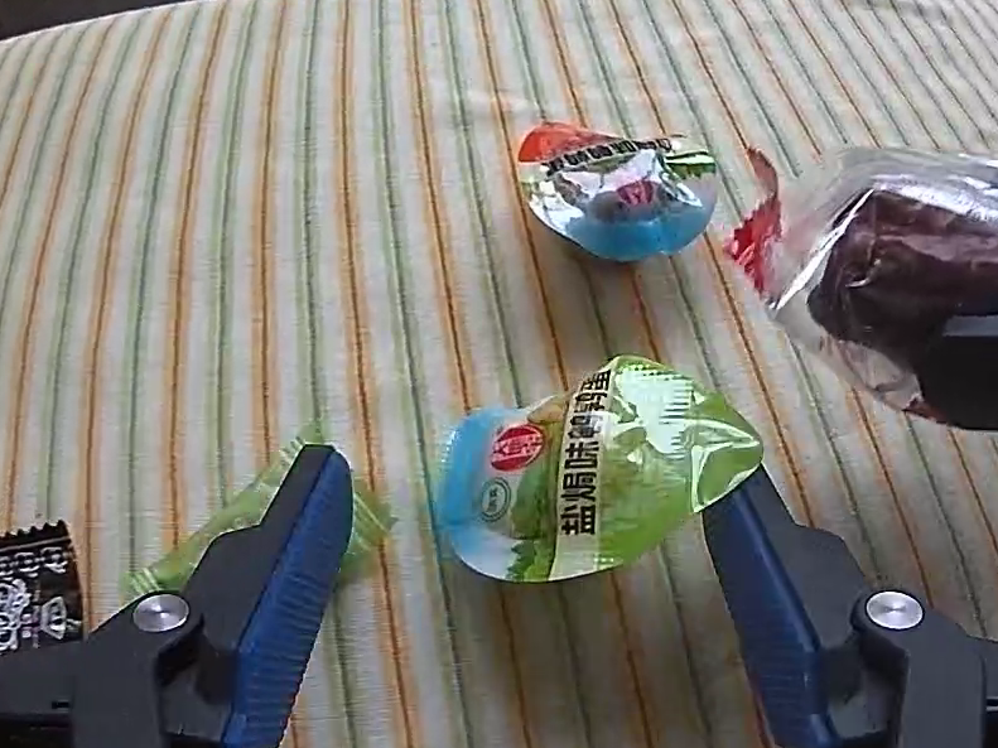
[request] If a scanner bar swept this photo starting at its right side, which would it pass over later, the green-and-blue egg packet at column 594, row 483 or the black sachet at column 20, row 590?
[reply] the black sachet
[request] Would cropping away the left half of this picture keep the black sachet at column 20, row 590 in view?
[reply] no
